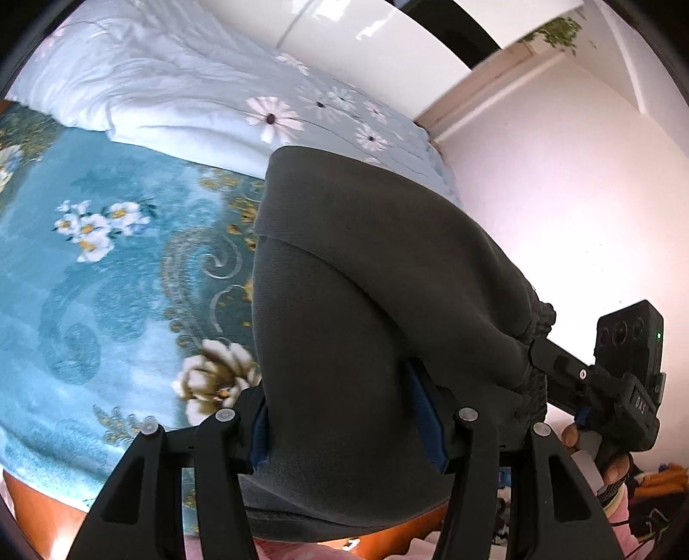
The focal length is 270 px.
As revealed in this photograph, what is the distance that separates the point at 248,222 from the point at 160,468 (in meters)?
0.526

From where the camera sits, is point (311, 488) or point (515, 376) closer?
point (311, 488)

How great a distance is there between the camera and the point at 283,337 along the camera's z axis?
0.101m

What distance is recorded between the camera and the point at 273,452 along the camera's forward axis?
3.48 inches

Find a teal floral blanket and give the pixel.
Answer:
(108, 280)

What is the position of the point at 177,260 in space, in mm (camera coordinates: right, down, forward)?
(-302, -52, 411)

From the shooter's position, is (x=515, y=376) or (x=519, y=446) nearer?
(x=519, y=446)

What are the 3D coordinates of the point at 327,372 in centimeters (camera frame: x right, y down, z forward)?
(-0.7, 3.3, 10.0)

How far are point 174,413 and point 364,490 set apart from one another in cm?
38.0

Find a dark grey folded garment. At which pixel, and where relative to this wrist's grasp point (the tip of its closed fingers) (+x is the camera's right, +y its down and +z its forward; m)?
(366,267), offset (0.010, -0.044, -0.021)

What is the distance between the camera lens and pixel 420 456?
9.8 cm

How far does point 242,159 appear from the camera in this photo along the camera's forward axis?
53.6 cm

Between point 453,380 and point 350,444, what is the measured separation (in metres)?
0.062

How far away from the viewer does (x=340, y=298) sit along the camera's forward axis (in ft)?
0.351

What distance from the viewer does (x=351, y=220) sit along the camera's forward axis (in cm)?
11.6

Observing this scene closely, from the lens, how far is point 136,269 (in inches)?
14.31

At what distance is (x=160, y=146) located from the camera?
42.8cm

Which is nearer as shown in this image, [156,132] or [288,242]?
[288,242]

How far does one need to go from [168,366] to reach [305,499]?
37.3cm
